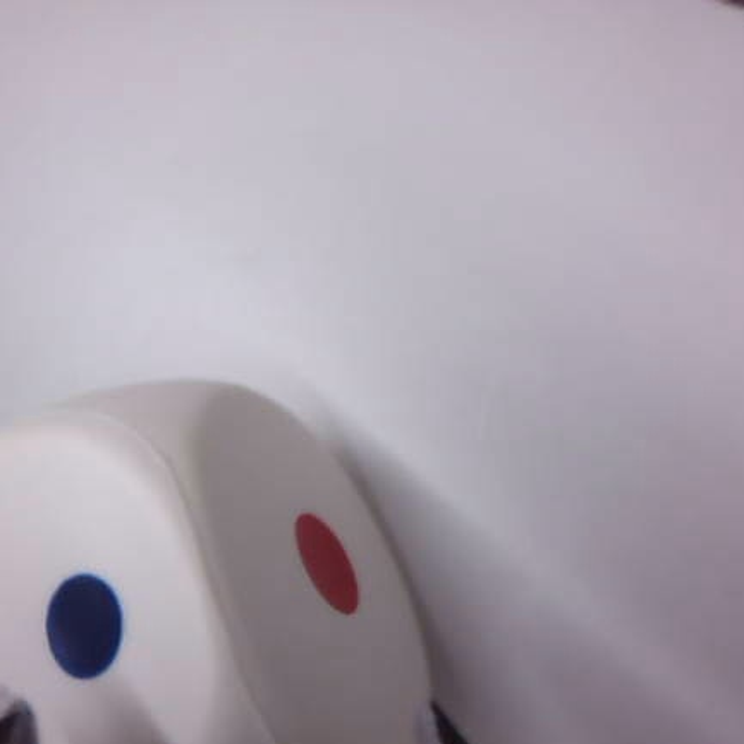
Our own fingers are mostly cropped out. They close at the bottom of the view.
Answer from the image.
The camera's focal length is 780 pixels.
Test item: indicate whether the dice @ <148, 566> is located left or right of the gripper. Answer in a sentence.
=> To bring the tool in line with the dice @ <148, 566>, nudge it left.
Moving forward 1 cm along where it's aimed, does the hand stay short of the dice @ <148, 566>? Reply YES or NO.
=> YES
